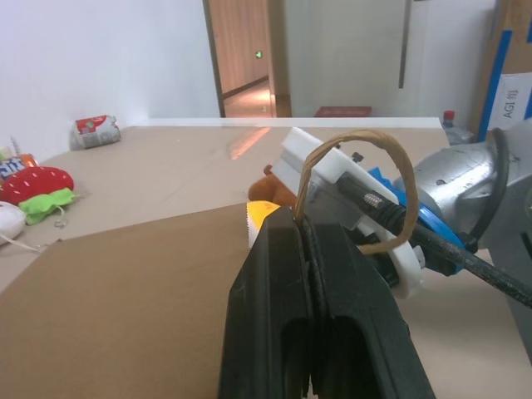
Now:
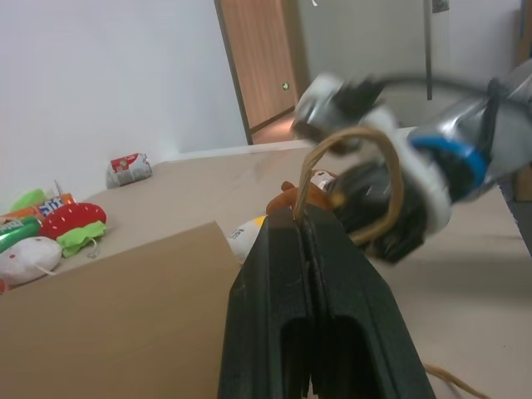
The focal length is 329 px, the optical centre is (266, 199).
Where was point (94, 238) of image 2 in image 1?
[61, 206]
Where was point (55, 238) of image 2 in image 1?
[17, 204]
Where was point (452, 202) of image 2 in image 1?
moved
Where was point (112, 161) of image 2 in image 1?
[77, 121]
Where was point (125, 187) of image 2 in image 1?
[90, 150]
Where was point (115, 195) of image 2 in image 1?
[80, 159]
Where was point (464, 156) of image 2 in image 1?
moved
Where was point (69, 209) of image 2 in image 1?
[33, 174]
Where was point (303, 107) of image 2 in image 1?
moved
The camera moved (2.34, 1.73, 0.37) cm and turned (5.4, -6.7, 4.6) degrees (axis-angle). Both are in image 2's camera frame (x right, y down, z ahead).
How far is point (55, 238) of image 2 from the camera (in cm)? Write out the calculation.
In image 1: (17, 204)
Lens distortion: small
With the camera's turn undone = (17, 204) rotated by (-5.4, 6.7, -4.6) degrees = (73, 251)
Disparity in x = 73 - 55 = 18 px
Pixels from centre = 73 - 266 = -193 px
Depth = (focal length · move right - pixels from centre · move ahead) / disparity = (329 · 2.34 - (-193) · 0.37) / 18 = (769.86 - (-71.41)) / 18 = 841.27 / 18 = 46.7 cm
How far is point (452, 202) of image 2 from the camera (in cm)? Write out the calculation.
In image 1: it moved, so can't triangulate
Depth by eye ≈ 21.7 cm
